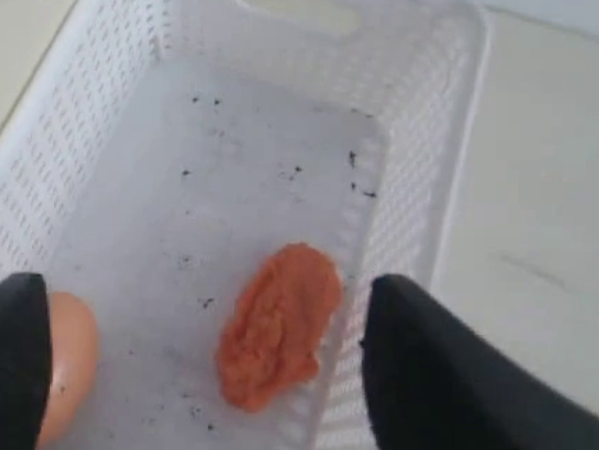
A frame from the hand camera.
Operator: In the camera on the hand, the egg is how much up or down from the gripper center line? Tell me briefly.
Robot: Go 0.083 m down.
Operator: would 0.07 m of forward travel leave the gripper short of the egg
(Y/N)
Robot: Y
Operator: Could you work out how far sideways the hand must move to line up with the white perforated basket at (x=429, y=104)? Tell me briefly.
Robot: 0.092 m right, roughly.
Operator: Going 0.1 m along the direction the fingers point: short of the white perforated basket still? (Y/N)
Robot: Y
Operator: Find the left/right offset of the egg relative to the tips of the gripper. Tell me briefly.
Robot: Probably 0.048 m left.
